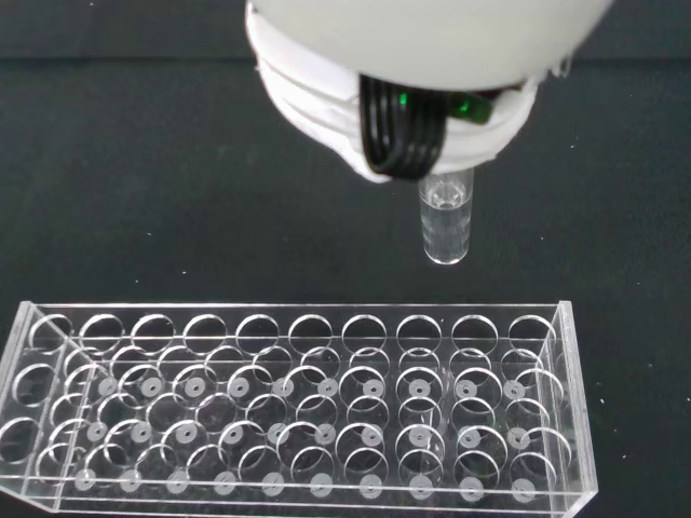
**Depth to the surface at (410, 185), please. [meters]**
0.420 m

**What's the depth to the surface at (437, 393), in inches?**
13.5 in

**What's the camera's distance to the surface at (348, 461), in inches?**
13.0 in

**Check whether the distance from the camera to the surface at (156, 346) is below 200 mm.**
No

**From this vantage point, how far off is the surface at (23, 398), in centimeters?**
30.8 cm

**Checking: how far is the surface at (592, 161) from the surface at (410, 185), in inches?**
4.5 in

